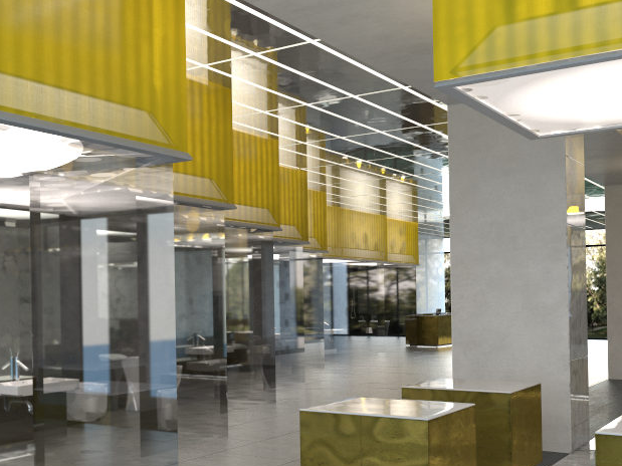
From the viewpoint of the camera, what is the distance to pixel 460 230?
15.0m

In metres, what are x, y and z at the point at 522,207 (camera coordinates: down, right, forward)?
(-0.35, 3.01, 14.64)

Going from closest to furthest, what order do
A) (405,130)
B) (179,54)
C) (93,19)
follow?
(93,19), (179,54), (405,130)

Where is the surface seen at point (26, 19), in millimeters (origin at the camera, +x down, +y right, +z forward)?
(-1910, -2423, 7356)

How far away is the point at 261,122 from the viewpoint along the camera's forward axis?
18.1 m

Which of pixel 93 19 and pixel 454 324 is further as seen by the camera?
pixel 454 324

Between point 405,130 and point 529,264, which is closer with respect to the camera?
point 529,264

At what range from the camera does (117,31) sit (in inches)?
338

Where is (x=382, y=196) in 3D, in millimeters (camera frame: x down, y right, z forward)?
(-1245, 2309, 32425)

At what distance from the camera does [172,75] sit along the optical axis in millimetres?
9462

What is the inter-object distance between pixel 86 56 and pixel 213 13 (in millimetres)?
3324

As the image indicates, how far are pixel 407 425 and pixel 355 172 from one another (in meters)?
17.6

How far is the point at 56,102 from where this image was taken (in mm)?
7656

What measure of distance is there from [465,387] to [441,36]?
5274 mm

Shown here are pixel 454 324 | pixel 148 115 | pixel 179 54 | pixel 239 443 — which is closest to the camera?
pixel 148 115

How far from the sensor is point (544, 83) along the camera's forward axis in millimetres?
8590

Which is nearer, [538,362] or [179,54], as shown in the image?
[179,54]

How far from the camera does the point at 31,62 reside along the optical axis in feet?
24.2

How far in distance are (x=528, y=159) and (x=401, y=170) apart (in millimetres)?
11533

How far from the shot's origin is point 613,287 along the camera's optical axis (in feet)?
90.0

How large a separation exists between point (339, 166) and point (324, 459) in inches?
635

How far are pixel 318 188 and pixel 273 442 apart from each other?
15858mm

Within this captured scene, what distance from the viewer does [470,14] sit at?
8197mm
